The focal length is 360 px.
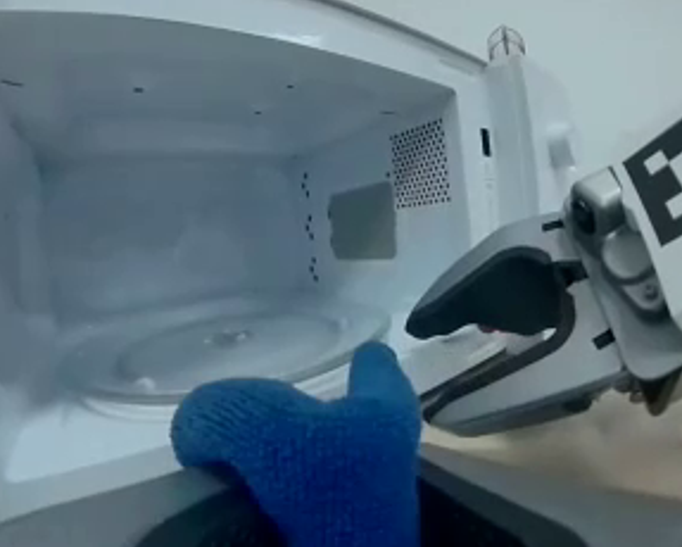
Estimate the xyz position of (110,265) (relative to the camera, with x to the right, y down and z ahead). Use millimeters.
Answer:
(-242, -8, 342)

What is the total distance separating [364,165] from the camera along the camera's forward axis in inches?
13.15

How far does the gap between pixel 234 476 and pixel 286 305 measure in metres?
0.319

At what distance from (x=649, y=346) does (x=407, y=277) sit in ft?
0.680

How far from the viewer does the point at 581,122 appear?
1.290 m

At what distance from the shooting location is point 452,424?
154mm

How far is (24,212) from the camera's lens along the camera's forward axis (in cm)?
25.1

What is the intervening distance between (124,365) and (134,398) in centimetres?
8.1

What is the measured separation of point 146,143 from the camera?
1.043 feet

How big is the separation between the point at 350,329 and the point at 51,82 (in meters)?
0.261

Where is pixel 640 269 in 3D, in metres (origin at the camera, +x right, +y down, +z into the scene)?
(0.122, -0.001, 0.120)

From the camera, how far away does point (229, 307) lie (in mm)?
397

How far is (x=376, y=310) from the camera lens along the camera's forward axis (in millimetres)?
326

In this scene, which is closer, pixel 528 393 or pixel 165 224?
pixel 528 393

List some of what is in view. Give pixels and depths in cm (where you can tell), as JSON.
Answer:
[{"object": "blue cloth", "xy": [319, 488], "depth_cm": 6.5}, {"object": "glass turntable plate", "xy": [191, 357]}]

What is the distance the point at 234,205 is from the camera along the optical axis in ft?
1.365

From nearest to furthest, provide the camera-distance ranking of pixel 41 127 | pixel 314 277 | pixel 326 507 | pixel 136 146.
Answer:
pixel 326 507
pixel 41 127
pixel 136 146
pixel 314 277

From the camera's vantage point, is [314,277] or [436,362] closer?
[436,362]
